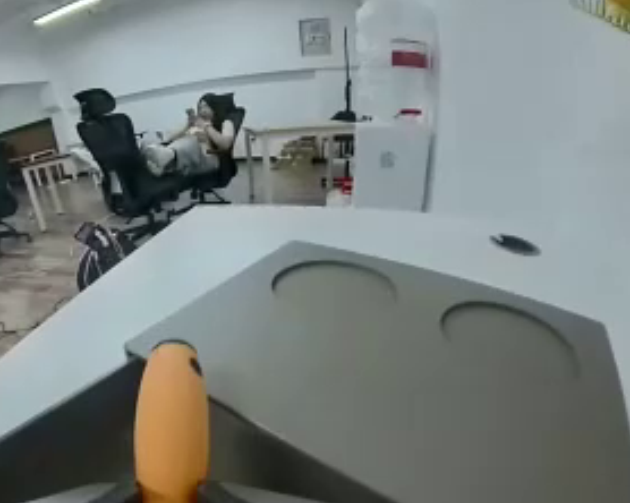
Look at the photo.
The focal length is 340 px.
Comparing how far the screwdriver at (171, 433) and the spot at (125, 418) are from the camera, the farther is the spot at (125, 418).
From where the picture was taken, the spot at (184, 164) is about 88.1 inches away.
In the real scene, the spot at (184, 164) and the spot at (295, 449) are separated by 93.7 inches, point to point.
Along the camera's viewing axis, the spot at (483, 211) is 35.5 inches out.
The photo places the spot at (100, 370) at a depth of 7.7 inches.
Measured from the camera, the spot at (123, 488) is 3.0 inches away.
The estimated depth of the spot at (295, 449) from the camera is 4.7 inches.
